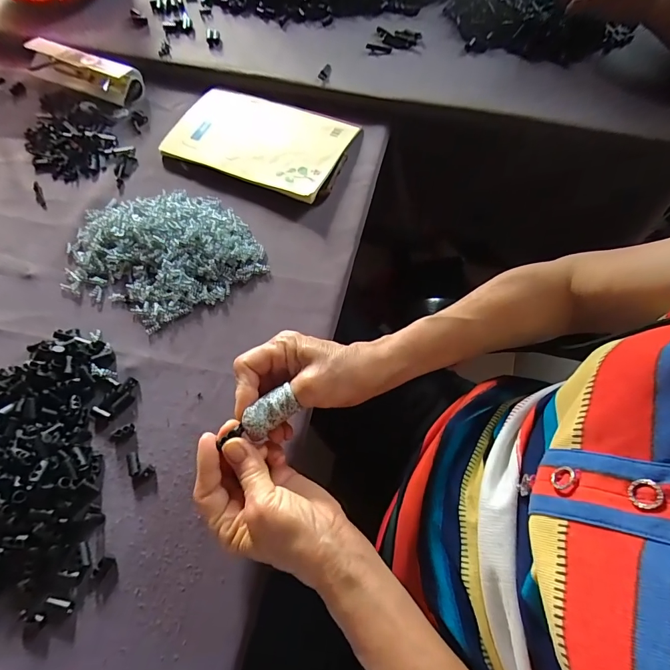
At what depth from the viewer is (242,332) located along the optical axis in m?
0.39

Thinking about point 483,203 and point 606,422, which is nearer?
point 606,422

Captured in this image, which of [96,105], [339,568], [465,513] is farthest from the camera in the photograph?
[96,105]

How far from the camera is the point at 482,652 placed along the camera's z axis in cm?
24.9

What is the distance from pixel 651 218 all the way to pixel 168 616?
783 millimetres

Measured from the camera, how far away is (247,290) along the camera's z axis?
0.41 m

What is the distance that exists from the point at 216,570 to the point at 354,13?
0.73 meters

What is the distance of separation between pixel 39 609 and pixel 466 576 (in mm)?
315

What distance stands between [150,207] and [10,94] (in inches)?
13.25

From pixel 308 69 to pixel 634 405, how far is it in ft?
1.79

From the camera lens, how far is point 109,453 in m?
0.34

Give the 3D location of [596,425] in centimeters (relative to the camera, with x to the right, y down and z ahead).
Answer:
(15.2, 5.3, 21.7)

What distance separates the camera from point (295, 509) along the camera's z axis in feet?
0.84

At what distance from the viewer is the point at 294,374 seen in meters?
0.29

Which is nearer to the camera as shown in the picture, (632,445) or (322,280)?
(632,445)

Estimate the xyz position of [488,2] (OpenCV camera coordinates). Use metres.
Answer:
(0.218, -0.467, 0.548)

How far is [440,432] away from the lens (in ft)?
1.18

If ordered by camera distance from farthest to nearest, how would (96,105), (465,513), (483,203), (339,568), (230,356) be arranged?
1. (483,203)
2. (96,105)
3. (230,356)
4. (465,513)
5. (339,568)

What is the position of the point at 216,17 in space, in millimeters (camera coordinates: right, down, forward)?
(-171, -464, 588)

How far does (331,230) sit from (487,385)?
0.24m

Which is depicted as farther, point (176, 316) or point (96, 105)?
point (96, 105)

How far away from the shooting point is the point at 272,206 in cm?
45.1

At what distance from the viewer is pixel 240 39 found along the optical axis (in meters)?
0.57
